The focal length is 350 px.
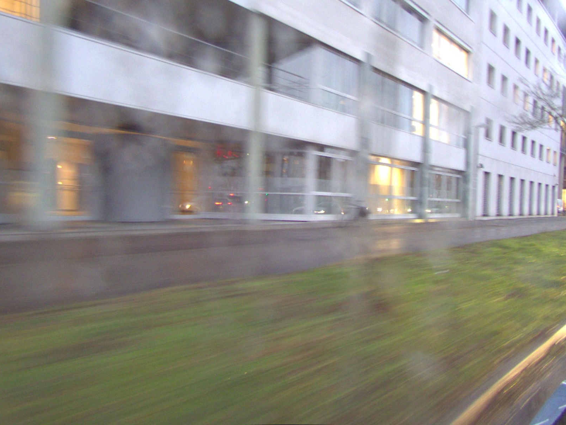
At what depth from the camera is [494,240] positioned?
9916 mm

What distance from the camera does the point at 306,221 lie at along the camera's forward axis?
1237 cm

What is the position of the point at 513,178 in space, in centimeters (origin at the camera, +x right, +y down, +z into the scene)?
(1758, -250, 2637)

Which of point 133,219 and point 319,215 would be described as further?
point 319,215

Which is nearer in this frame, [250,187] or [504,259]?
[504,259]

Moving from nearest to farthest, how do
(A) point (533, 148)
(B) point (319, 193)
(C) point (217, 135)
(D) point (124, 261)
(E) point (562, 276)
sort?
1. (D) point (124, 261)
2. (E) point (562, 276)
3. (C) point (217, 135)
4. (B) point (319, 193)
5. (A) point (533, 148)

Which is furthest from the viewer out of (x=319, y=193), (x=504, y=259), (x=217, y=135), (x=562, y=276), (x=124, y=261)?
(x=319, y=193)

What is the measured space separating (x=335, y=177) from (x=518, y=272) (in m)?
8.08

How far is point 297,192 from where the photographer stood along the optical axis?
1291 centimetres

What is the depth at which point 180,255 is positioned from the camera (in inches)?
233

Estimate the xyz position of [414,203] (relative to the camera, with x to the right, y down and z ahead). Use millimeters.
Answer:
(6788, -455, 17903)

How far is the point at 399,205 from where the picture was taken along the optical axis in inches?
685

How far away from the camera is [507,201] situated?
1016 inches

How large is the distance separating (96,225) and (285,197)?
6.31m

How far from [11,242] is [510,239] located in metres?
12.2

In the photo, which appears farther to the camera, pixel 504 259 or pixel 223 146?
pixel 223 146

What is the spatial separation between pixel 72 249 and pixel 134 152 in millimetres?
4729

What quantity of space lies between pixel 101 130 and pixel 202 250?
8.94 m

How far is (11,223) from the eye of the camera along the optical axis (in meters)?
8.55

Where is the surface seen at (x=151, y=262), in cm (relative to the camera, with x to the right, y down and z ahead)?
(-195, 72, 528)

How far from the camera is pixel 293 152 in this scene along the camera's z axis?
43.1ft

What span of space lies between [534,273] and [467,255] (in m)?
1.18

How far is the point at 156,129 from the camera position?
11339 millimetres
